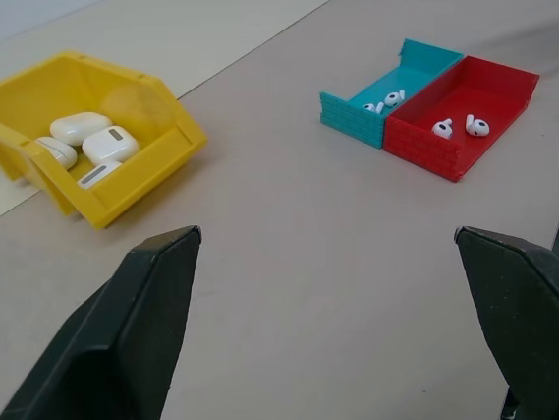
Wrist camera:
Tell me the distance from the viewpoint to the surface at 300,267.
The camera is 25.7 cm from the surface at 300,267.
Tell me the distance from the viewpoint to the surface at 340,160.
The camera is 33.1 cm from the surface at 340,160.
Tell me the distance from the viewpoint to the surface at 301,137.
The camera is 35.9 cm from the surface at 301,137.
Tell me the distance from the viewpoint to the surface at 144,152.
The camera is 29.8 cm from the surface at 144,152.
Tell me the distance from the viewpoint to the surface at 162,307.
The camera is 7.6 cm from the surface at 162,307.
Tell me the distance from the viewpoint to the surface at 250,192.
The camera is 31.4 cm from the surface at 250,192.
